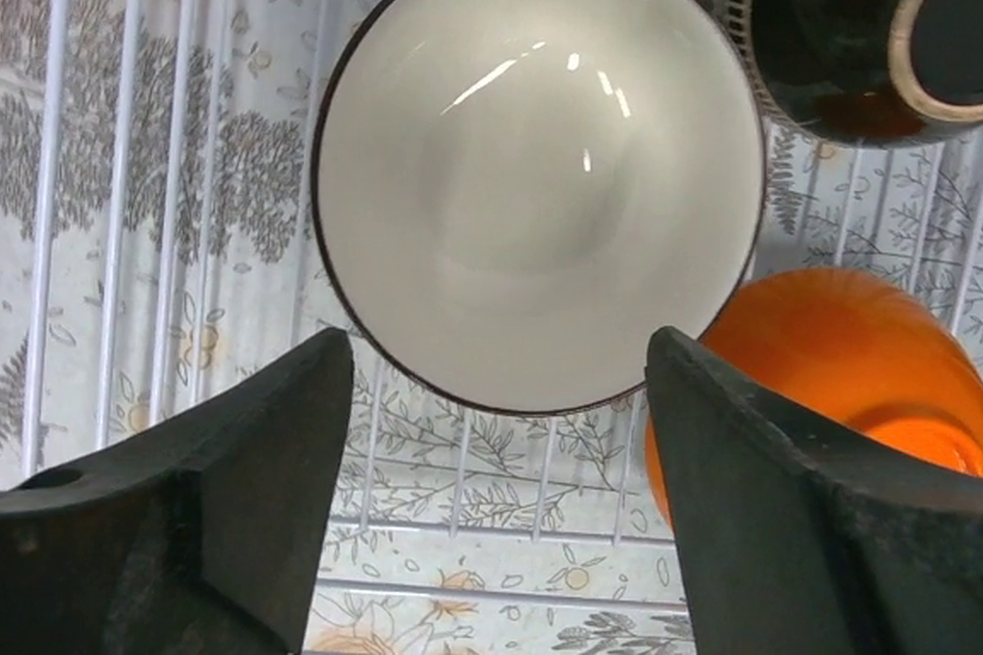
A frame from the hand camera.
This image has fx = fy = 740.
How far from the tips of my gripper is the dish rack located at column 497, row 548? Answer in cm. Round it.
16 cm
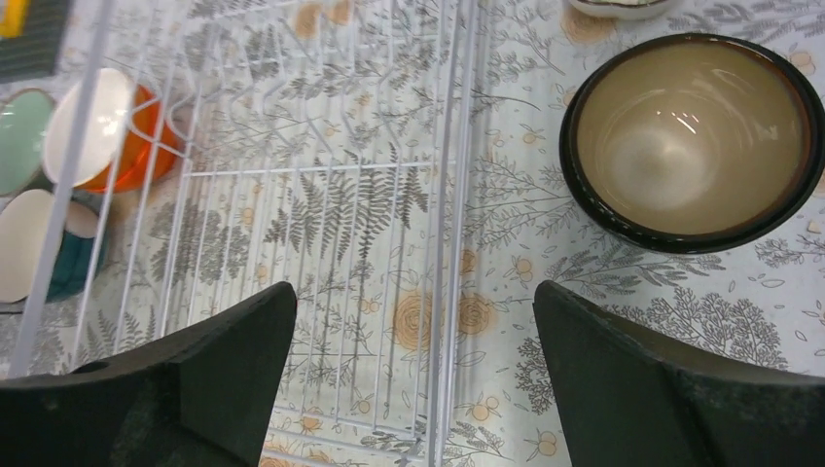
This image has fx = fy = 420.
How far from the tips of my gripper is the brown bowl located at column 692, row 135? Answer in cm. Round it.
22 cm
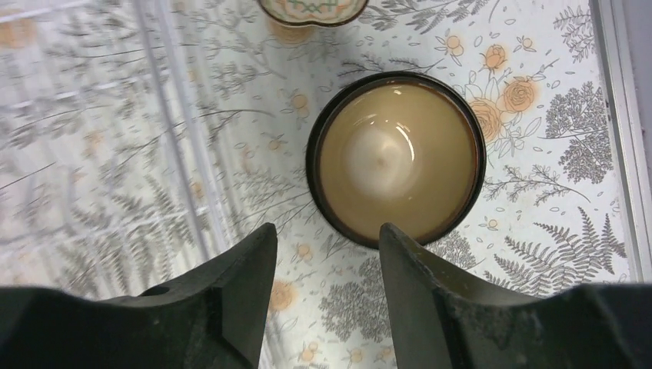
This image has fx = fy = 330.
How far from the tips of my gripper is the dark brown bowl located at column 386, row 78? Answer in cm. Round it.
11 cm
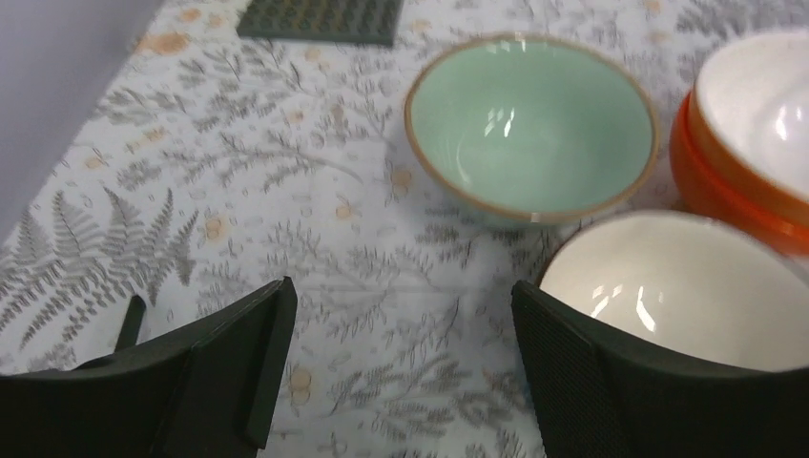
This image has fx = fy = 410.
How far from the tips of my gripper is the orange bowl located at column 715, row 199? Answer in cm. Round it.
15 cm
